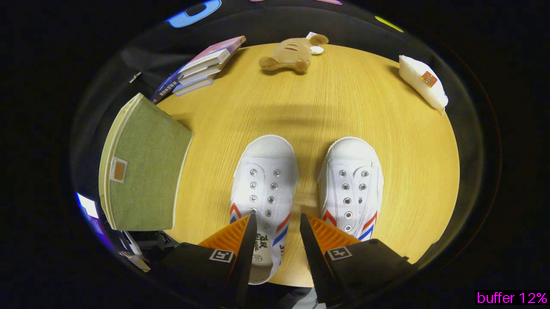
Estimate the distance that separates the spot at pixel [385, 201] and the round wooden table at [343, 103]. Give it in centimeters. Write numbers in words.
Twenty-one centimetres
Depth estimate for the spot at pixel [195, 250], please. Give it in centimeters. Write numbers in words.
Six centimetres
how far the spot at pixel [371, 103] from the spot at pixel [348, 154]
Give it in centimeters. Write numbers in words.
Seventeen centimetres
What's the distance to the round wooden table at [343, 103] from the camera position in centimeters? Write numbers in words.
Twenty-three centimetres
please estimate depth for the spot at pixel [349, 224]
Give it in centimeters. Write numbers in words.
Thirteen centimetres
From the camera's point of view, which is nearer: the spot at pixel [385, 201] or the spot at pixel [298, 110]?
The spot at pixel [385, 201]
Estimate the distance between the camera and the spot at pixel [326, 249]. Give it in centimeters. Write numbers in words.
Eight centimetres
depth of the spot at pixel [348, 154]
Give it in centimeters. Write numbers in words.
Sixteen centimetres
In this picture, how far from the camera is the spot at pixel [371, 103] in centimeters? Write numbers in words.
Twenty-one centimetres
